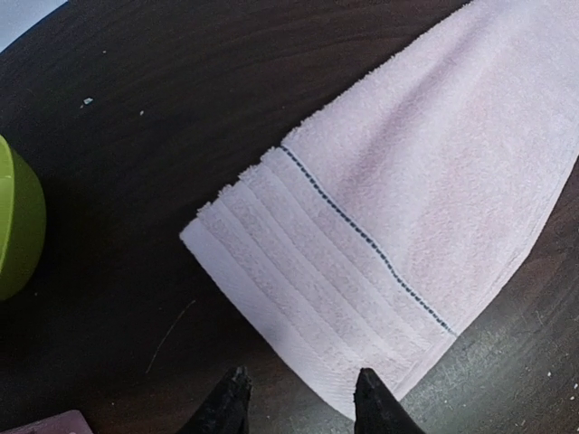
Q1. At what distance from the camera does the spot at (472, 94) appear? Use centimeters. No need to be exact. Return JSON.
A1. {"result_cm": 18}

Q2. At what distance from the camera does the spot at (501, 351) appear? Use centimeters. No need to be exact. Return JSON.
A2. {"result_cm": 15}

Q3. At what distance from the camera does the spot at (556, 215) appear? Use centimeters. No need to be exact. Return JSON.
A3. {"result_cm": 17}

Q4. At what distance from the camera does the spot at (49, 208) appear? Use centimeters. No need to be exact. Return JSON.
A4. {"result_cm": 16}

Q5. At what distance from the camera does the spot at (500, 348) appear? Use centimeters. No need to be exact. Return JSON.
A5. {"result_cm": 15}

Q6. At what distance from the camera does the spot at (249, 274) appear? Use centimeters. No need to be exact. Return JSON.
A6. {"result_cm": 16}

